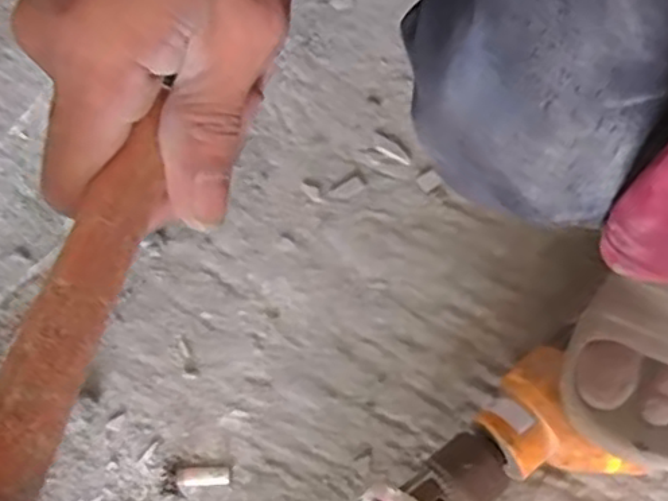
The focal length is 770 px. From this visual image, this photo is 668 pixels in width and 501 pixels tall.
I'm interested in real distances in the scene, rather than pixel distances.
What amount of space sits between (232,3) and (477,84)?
0.126m

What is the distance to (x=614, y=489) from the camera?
0.468 meters

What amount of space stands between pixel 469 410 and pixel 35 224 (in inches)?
12.14

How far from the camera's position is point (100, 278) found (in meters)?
0.194

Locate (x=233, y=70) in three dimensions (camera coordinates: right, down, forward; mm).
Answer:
(-27, -48, 213)

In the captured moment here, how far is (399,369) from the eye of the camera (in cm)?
49.3

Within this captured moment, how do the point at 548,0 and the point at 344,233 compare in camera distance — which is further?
the point at 344,233

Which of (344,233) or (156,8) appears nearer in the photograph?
(156,8)

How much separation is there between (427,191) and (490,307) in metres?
0.091

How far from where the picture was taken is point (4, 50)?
563 mm

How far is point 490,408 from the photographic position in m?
0.440

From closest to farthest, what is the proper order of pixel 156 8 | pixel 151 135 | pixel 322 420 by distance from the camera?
pixel 156 8
pixel 151 135
pixel 322 420

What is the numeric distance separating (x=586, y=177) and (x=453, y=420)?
228 mm

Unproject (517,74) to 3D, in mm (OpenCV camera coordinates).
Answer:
(69, -65, 292)

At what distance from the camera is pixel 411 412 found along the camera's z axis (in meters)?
0.484

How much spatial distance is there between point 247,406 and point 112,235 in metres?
0.302

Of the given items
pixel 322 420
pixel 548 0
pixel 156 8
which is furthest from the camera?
pixel 322 420

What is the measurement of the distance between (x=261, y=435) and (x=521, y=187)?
25.1 cm

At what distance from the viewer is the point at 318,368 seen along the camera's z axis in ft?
1.613

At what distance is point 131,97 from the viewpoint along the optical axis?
202mm

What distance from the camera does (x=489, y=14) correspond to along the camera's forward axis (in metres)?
0.298

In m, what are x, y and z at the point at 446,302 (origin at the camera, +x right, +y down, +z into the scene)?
(0.075, 0.035, 0.512)

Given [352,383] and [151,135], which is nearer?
[151,135]
